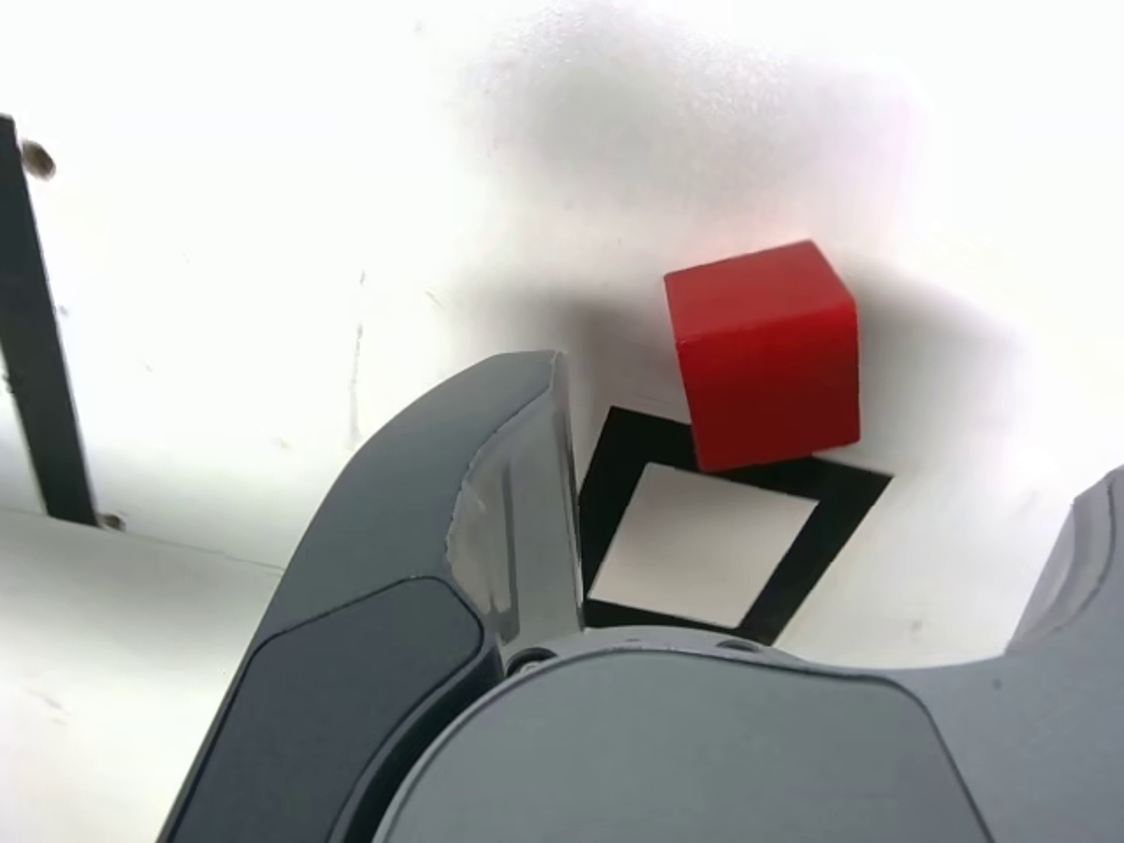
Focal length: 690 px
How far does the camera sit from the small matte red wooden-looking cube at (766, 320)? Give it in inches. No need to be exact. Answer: 6in
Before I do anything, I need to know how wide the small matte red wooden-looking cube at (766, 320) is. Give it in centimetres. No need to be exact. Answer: 4cm
